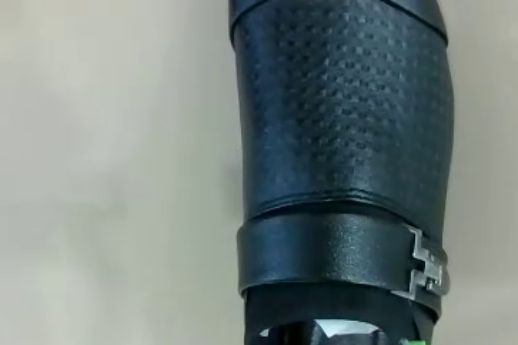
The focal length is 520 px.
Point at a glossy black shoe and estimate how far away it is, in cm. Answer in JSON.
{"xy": [336, 17], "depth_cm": 16.9}
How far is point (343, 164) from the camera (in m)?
0.166
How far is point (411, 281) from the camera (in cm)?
16.2
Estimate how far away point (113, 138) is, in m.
0.264
